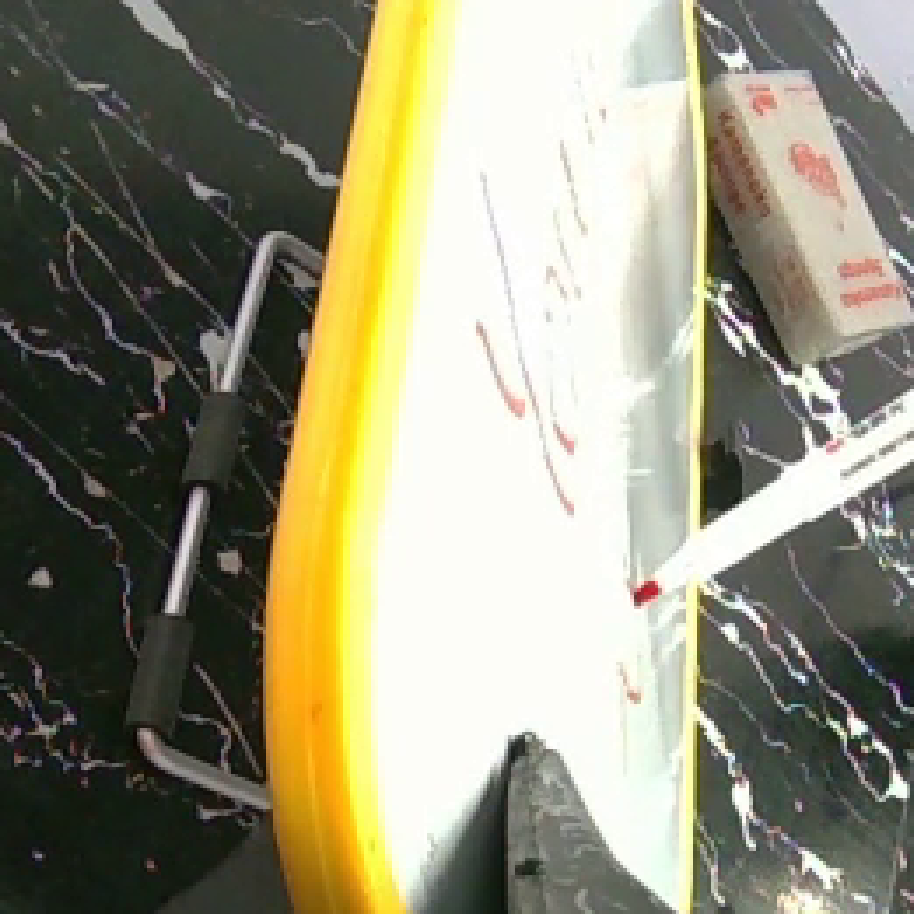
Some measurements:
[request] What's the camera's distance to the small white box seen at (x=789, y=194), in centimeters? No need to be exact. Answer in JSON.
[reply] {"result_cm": 52}
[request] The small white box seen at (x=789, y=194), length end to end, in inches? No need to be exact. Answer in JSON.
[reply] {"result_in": 4}
